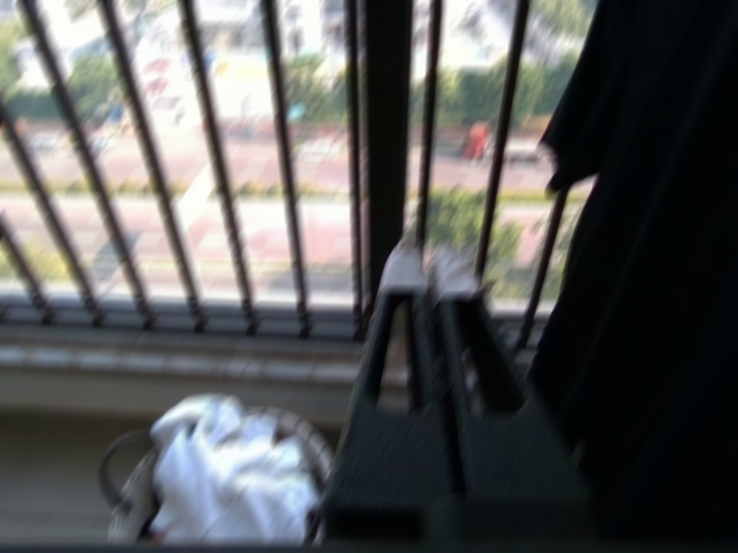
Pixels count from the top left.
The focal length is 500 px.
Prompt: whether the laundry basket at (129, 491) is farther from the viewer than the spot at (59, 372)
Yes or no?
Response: No.

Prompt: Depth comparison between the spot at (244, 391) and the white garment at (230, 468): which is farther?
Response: spot at (244, 391)

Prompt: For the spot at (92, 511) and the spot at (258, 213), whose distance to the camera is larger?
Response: spot at (92, 511)

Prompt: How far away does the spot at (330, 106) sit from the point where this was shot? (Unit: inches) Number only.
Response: 35.3

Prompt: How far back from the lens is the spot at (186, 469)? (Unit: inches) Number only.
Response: 34.6

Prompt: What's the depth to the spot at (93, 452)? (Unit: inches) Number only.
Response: 53.6

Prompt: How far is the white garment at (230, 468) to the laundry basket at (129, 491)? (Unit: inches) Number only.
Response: 8.6

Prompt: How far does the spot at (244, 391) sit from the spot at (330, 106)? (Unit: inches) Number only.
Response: 29.0

